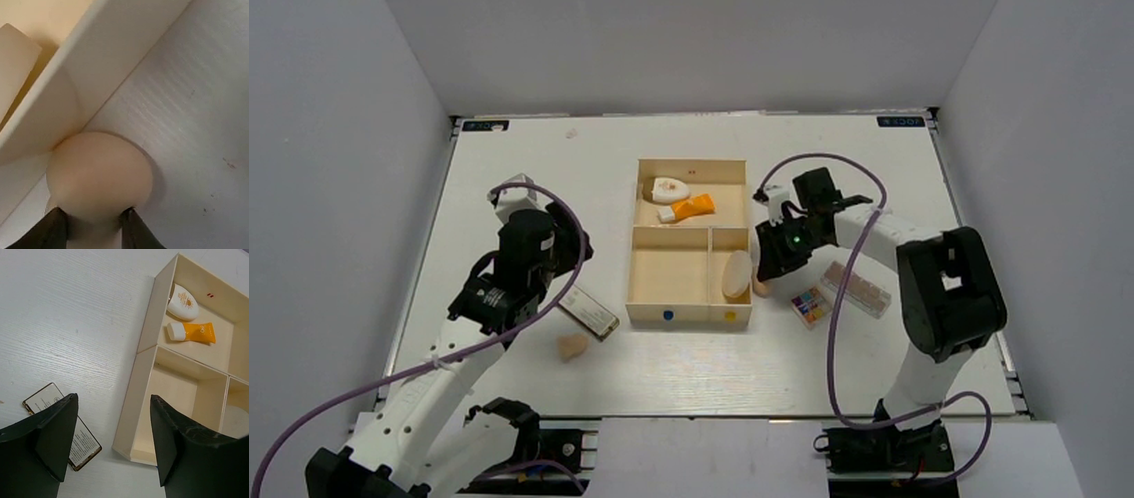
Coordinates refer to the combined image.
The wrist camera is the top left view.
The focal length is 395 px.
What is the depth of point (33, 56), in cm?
11.5
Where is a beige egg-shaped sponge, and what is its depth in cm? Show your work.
Pixel: (98, 178)
Edge pixels: (49, 196), (150, 196)
Apparent span = 150 - 49 = 101 px
Physical span ~ 3.8 cm
Depth = focal length * physical span / apparent span = 395 * 3.8 / 101 = 14.9 cm
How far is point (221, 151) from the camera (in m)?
0.144
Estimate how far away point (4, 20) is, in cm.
15.7
